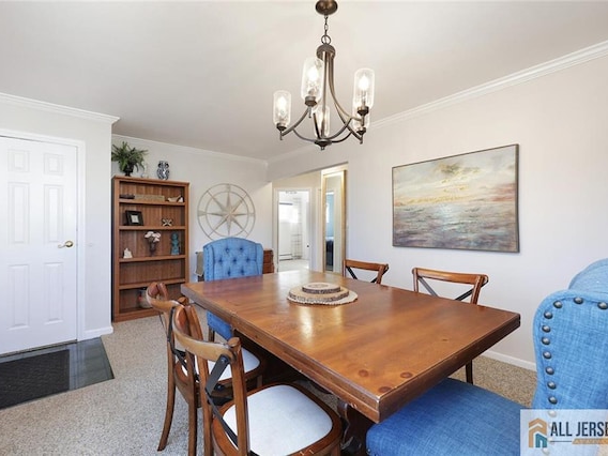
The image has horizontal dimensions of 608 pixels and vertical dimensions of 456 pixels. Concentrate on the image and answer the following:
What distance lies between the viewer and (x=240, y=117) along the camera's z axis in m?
3.41

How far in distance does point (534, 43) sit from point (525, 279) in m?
1.73

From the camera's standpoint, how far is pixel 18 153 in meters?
3.00

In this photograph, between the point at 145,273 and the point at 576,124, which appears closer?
the point at 576,124

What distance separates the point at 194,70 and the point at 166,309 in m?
2.00

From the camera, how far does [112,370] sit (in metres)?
2.54

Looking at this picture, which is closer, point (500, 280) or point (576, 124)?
point (576, 124)

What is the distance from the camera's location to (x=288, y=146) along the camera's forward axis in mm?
4637

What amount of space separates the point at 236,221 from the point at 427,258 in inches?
132

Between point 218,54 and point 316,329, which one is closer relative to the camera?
point 316,329

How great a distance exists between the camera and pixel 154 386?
2.27 metres

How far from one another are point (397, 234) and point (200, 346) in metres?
2.72

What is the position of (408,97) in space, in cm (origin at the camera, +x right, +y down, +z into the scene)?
(100, -124, 283)

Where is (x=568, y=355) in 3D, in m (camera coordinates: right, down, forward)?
(0.58, 0.28, 0.64)

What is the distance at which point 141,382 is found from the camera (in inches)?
92.0

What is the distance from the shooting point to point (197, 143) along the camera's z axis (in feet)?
14.9

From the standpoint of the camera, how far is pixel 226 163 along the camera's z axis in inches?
205

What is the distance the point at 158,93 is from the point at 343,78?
171cm

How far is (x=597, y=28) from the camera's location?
1.81m

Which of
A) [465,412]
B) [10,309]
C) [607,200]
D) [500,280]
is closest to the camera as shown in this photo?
[465,412]

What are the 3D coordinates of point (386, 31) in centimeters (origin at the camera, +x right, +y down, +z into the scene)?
(52, -124, 188)

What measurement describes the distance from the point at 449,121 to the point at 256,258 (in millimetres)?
2265

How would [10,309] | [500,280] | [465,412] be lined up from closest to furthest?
[465,412] → [500,280] → [10,309]
